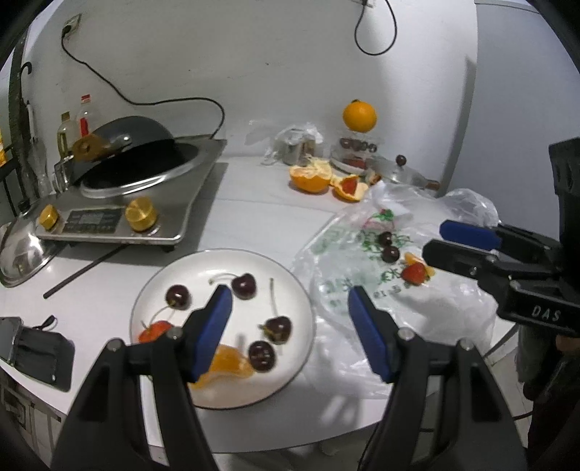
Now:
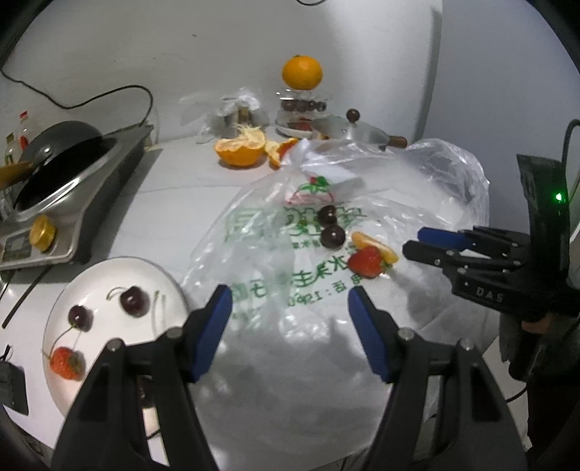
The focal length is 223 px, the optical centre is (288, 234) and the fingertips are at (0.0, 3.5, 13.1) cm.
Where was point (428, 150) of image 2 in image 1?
[460, 197]
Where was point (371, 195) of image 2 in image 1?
[416, 227]
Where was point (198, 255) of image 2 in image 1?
[301, 256]
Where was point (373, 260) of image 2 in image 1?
[419, 273]
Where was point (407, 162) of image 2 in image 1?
[445, 204]
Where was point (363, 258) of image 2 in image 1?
[412, 271]
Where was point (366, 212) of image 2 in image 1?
[413, 239]
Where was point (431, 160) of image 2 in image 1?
[461, 204]
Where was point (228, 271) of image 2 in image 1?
[322, 271]
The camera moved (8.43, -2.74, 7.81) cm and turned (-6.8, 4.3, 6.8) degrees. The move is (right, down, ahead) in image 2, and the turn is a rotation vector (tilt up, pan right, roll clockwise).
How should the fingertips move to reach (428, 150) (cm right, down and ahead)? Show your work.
Match in image 1: (460, 197)
Lens distortion: too large to triangulate
Depth ≈ 20.6 cm
Right of the camera ≈ 16.1 cm
Down from the camera ≈ -9.6 cm
Offset = (right, down, depth) - fingertips = (16.1, -9.6, 20.6) - (0.0, 3.5, 13.1) = (16.1, -13.1, 7.5) cm
Between the fingers? no
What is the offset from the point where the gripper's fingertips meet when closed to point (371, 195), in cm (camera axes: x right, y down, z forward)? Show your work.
Match in image 1: (416, 227)
Lens distortion: too large to triangulate
Depth ≈ 27.9 cm
Right of the camera ≈ 11.1 cm
Down from the camera ≈ -5.1 cm
Offset = (right, down, depth) - fingertips = (11.1, -5.1, 27.9) - (0.0, 3.5, 13.1) = (11.1, -8.6, 14.8) cm
Between the fingers? no
